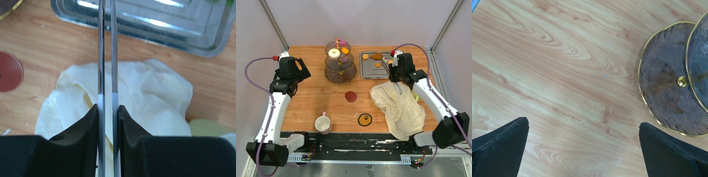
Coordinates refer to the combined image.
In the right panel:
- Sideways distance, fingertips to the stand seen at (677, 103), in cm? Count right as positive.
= 20.1
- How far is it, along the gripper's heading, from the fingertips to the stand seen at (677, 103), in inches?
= 7.3
